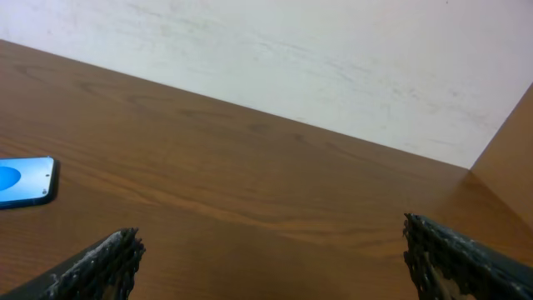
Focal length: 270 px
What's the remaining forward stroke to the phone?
6.3 inches.
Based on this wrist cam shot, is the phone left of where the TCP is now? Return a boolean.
True
